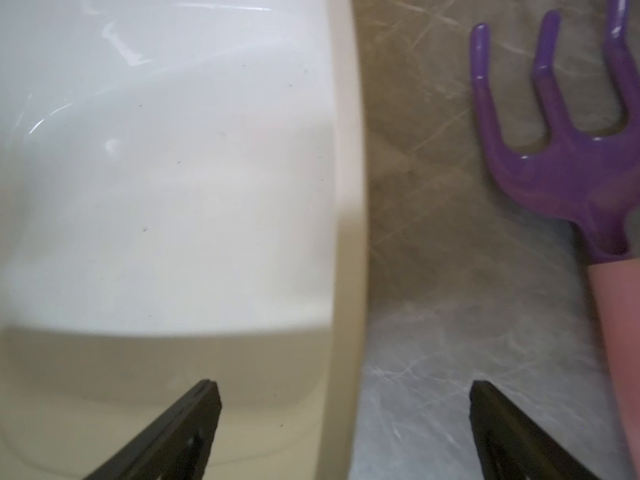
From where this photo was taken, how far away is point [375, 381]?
About 14.7 cm.
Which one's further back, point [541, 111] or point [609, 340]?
Point [541, 111].
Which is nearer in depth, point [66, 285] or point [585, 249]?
Point [585, 249].
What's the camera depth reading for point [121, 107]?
About 20.9 cm.
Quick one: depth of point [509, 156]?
About 13.0 cm.
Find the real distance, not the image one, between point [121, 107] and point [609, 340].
About 31.7 cm.
